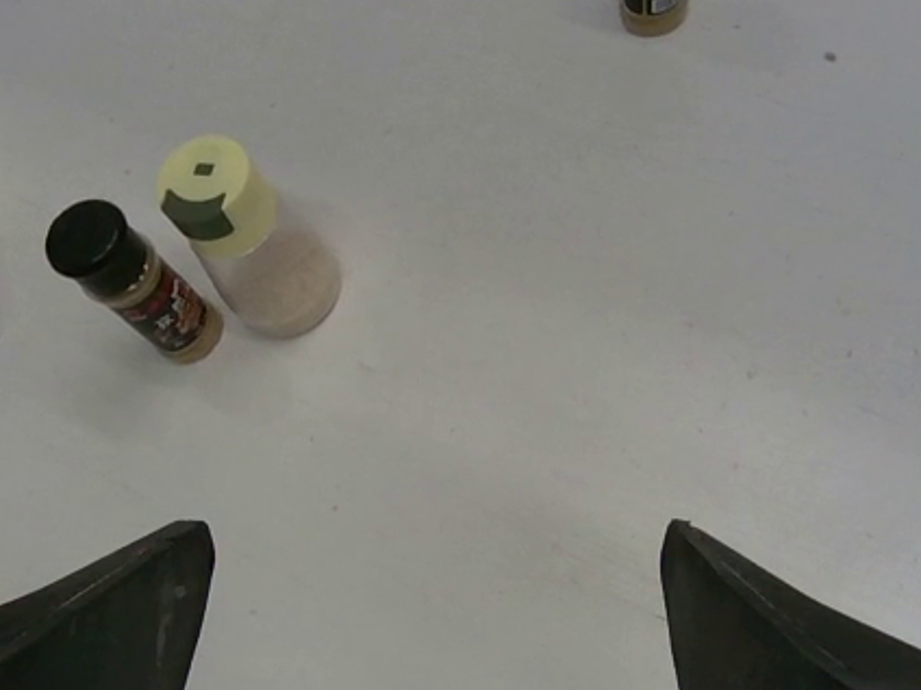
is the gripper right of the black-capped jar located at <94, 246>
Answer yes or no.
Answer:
Yes.
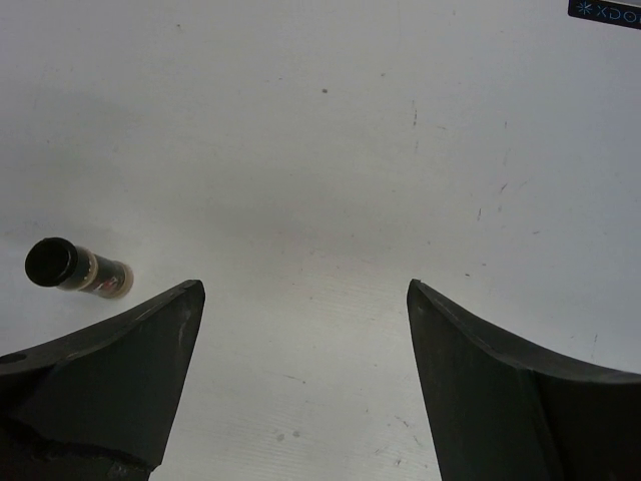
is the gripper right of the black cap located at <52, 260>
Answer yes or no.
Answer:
Yes.
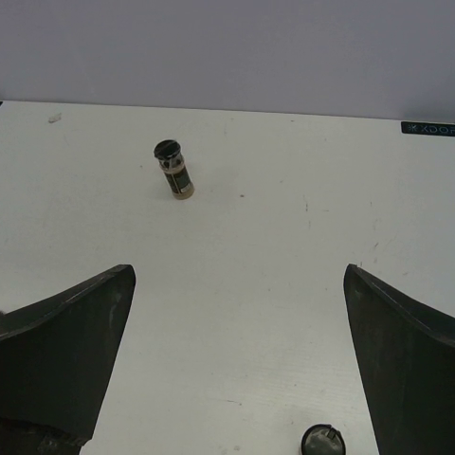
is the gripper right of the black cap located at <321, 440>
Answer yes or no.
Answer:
No.
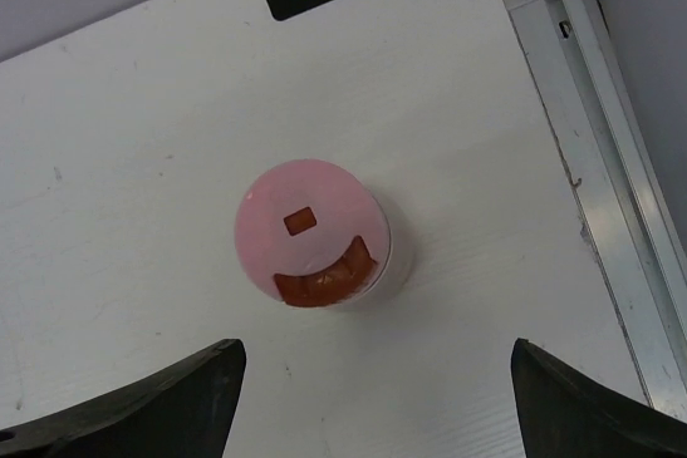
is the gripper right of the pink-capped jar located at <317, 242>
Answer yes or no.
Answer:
Yes.
